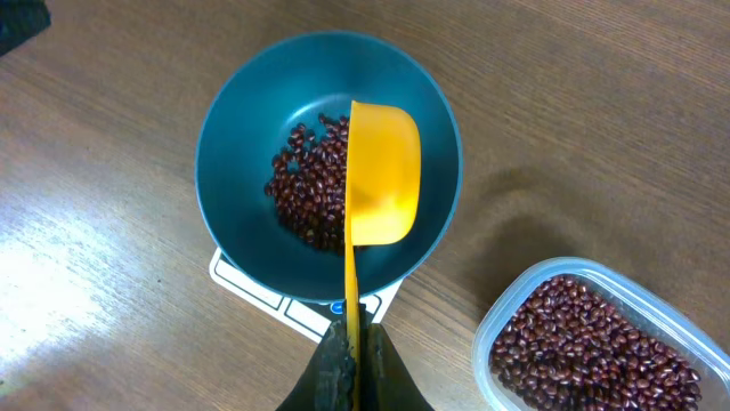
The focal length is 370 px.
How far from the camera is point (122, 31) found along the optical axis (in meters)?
0.367

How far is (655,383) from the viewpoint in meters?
0.255

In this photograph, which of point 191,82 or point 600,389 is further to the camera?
point 191,82

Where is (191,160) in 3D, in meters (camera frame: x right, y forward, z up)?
(-0.162, 0.350, 0.042)

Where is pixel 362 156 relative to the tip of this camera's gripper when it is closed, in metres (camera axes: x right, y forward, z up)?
(0.000, 0.034, 0.051)

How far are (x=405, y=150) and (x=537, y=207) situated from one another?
22.2 cm

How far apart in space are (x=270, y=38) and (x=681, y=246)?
1.295 feet

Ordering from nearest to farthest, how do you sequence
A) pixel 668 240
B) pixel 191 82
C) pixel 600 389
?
pixel 600 389 < pixel 668 240 < pixel 191 82

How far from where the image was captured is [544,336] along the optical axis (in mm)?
267

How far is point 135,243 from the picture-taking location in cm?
35.3

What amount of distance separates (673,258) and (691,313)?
44mm

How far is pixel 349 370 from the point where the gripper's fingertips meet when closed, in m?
0.020

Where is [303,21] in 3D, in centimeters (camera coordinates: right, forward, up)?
(-5.4, 34.4, 17.1)

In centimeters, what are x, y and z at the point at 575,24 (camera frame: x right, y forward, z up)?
(18.3, 31.4, 15.4)

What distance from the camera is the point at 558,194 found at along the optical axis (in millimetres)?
307

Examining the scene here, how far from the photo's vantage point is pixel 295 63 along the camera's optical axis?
9.95 inches

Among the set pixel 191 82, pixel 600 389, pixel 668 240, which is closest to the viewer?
pixel 600 389

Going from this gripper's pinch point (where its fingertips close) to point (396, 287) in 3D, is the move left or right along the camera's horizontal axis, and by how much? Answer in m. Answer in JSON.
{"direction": "right", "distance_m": 0.028}

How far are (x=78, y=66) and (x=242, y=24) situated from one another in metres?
0.177

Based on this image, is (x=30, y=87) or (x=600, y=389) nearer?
(x=600, y=389)

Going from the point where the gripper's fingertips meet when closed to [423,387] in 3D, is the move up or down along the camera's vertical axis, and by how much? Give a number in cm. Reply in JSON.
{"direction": "down", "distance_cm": 12.0}

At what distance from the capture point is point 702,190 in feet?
0.966

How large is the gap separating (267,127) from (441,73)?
0.159 meters

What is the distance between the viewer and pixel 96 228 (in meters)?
0.359

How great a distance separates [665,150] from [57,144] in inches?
22.03

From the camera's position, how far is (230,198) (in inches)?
10.33

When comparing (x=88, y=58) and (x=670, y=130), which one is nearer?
(x=670, y=130)
